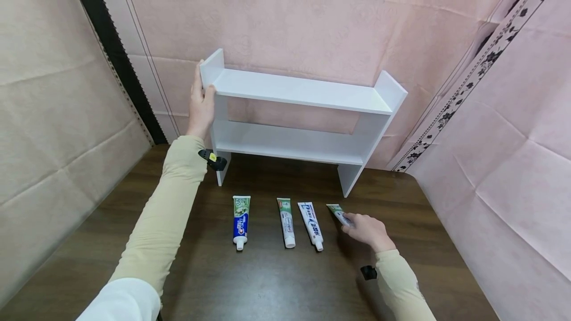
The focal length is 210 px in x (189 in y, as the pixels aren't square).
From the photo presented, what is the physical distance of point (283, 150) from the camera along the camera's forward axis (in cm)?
58.8

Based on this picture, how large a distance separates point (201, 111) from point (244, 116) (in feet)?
0.917

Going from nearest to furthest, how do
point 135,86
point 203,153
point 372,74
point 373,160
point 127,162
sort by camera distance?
point 203,153, point 372,74, point 135,86, point 127,162, point 373,160

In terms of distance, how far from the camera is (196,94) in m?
0.418

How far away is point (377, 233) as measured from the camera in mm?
450

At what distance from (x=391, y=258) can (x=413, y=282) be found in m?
0.053

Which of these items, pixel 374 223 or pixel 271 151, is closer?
pixel 374 223

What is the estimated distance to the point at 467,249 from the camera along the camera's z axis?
567mm

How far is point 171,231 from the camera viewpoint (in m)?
0.321

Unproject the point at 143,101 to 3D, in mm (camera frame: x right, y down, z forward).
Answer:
(-444, -202, 656)

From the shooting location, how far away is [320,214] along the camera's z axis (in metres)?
0.626

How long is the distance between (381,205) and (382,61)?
0.475 metres

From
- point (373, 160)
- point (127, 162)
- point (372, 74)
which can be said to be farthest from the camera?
point (373, 160)

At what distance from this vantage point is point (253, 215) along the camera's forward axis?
1.961ft

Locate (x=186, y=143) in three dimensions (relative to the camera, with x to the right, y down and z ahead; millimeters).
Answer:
(-179, -33, 378)

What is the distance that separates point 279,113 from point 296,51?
200 mm

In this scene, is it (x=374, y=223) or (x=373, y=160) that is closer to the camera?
(x=374, y=223)

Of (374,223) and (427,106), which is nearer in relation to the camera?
(374,223)

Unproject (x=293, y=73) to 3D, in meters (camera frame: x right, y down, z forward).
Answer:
(0.016, -0.260, 0.573)

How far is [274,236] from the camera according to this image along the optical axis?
561mm

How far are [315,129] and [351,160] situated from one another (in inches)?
6.90

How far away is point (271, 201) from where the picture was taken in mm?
646

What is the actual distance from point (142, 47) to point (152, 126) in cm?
29.1
